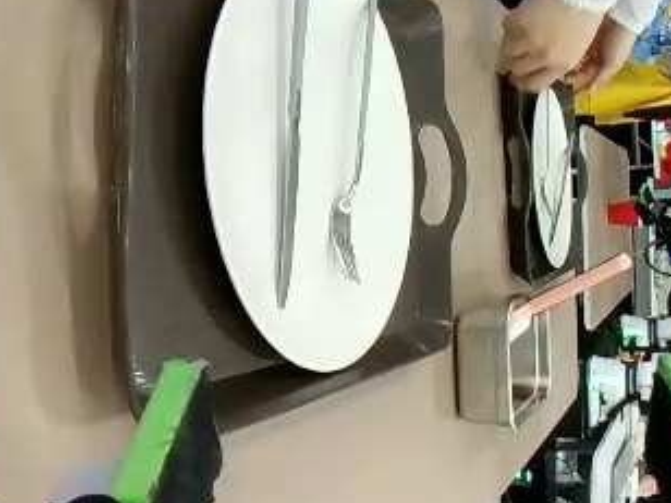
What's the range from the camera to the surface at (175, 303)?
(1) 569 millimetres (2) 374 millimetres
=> 2
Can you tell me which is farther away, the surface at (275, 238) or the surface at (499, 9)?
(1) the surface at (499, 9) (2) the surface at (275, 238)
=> 1
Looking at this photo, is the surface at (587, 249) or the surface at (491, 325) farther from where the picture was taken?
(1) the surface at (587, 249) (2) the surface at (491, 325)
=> 1
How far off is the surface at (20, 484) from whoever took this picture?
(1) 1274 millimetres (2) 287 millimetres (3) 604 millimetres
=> 2
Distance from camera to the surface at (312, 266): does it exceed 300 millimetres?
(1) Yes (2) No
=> 1
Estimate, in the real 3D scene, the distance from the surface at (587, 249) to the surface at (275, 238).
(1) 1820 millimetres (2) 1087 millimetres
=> 1
